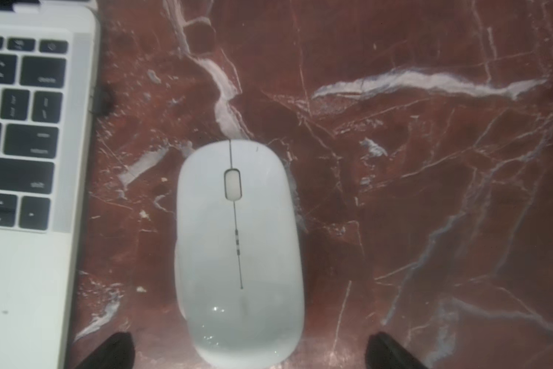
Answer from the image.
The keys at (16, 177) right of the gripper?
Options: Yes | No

No

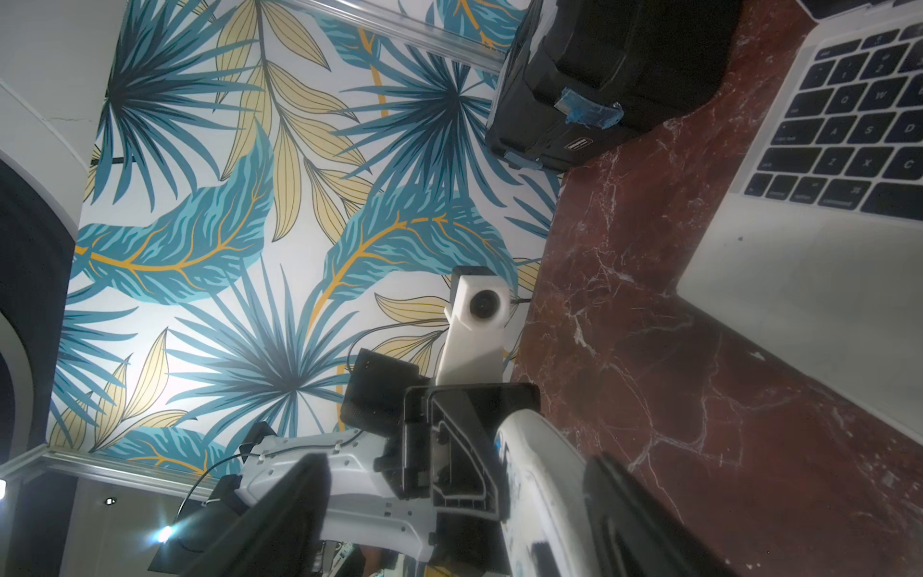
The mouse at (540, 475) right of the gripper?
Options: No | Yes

Yes

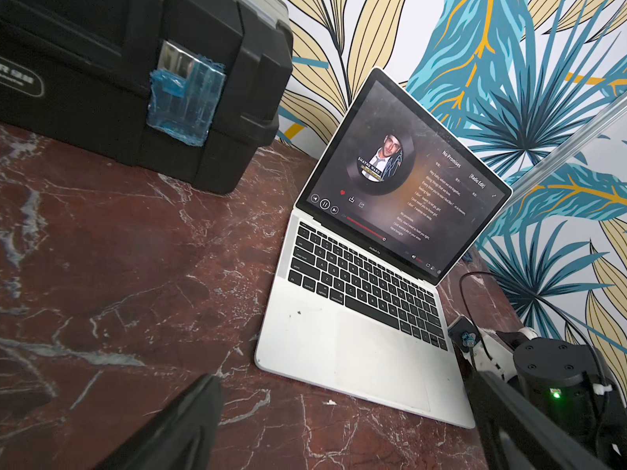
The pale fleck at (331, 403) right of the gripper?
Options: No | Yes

No

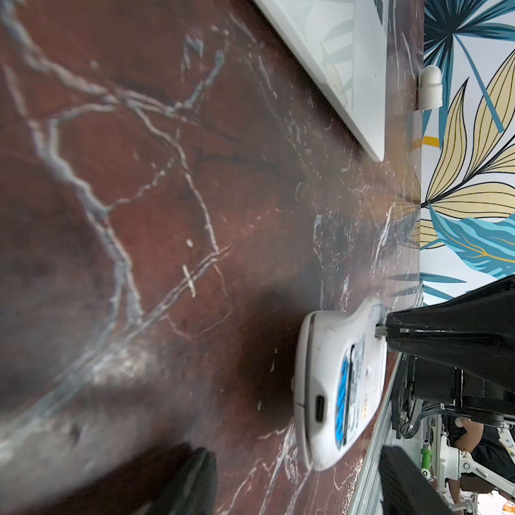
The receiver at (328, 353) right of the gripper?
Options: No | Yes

Yes

